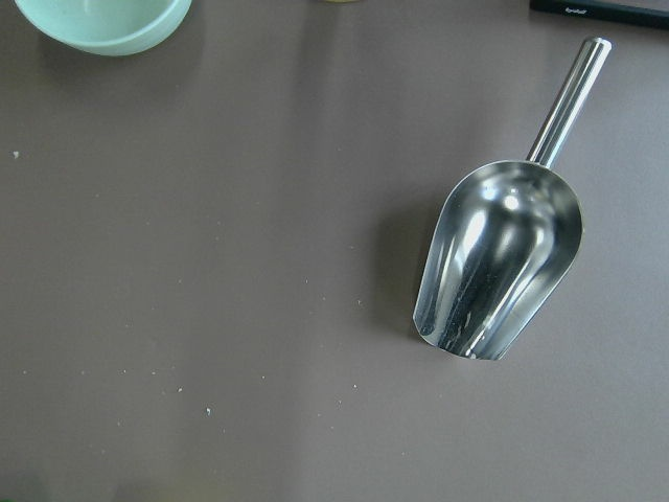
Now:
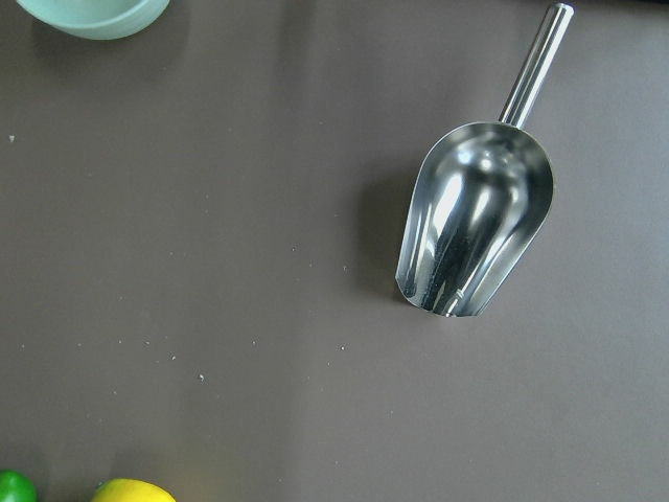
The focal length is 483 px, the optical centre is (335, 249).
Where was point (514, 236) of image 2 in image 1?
[539, 279]
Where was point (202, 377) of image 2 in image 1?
[208, 410]
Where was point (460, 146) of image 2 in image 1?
[485, 183]
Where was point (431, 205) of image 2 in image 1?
[452, 242]
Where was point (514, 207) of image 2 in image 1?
[540, 249]
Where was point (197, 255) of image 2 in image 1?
[206, 284]
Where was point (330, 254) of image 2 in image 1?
[345, 288]
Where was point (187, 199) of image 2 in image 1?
[198, 225]
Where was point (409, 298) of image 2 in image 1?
[425, 337]
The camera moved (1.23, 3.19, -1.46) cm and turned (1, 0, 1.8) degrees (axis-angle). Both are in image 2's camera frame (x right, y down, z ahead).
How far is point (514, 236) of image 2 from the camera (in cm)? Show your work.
Match in image 1: (539, 279)
Lens distortion: small
Corrected for the turn = (539, 279) rotated by (-1, 0, -1.8) degrees = (540, 281)
Disparity in y = 281 - 236 = 45 px
Pixels from centre = 281 - 249 = 32 px
Depth = (focal length * move down - pixels from centre * move ahead) / disparity = (483 * 3.19 - 32 * (-1.46)) / 45 = (1540.77 - (-46.72)) / 45 = 1587.49 / 45 = 35.3 cm
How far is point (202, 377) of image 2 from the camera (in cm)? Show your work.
Match in image 1: (208, 410)
Lens distortion: small
Corrected for the turn = (208, 410) rotated by (-1, 0, -1.8) degrees = (213, 423)
Disparity in y = 423 - 377 = 46 px
Pixels from centre = 423 - 249 = 174 px
Depth = (focal length * move down - pixels from centre * move ahead) / disparity = (483 * 3.19 - 174 * (-1.46)) / 46 = (1540.77 - (-254.04)) / 46 = 1794.81 / 46 = 39.0 cm
